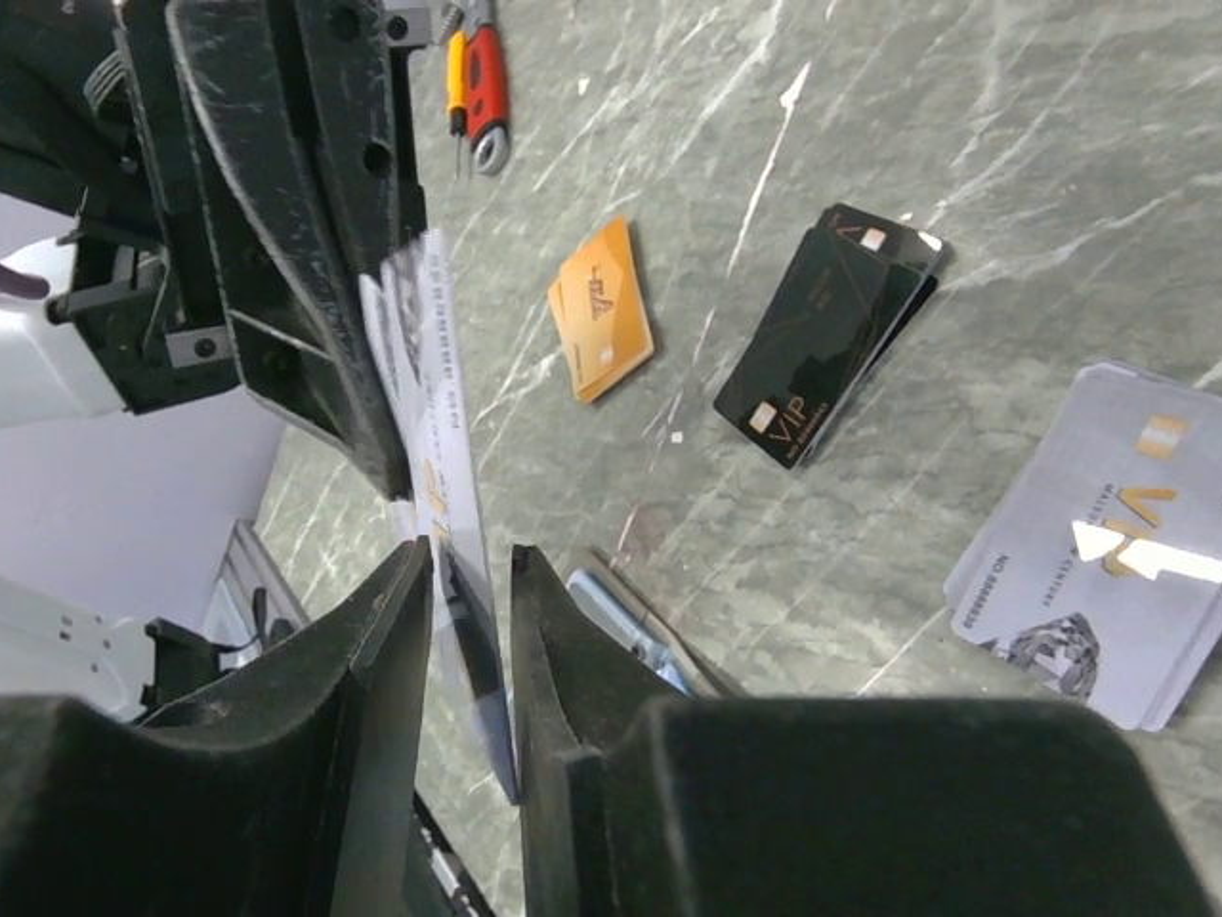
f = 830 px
Operator: If the black card @ (858, 277) were shoved sideways into the orange card @ (600, 316), which side of the black card @ (858, 277) would take the hit, left or right, as the camera sees it?
Robot: Left
Operator: Passing an item from the spot of the black card @ (858, 277) to the spot of the orange card @ (600, 316), which image direction does it move: left or right?
Robot: Left
